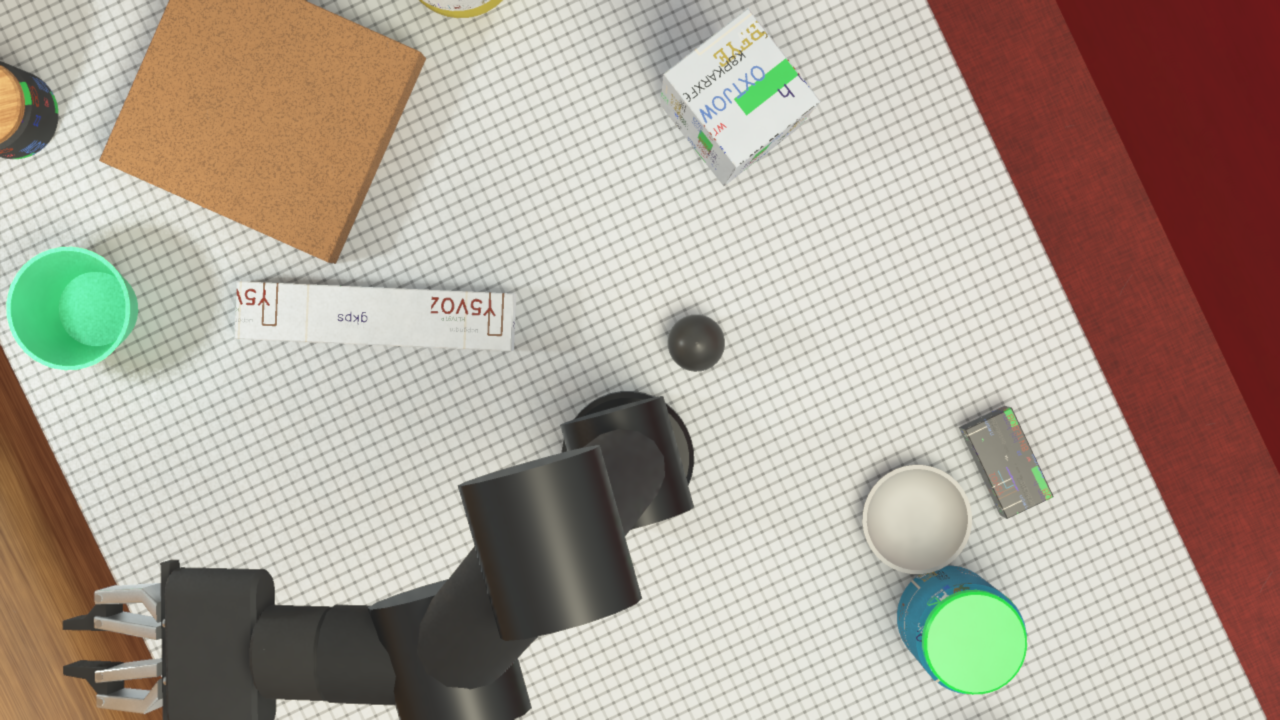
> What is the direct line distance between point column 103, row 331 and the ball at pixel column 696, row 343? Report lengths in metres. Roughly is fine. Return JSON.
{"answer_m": 0.4}
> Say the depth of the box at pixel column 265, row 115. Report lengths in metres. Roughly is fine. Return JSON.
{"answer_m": 1.6}
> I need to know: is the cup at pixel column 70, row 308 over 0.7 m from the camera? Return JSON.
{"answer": true}
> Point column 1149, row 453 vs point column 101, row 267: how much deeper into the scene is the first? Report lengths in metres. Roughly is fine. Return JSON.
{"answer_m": 0.7}
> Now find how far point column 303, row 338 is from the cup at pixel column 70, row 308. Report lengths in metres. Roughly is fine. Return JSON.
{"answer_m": 0.2}
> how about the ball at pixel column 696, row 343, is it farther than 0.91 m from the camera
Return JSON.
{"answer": true}
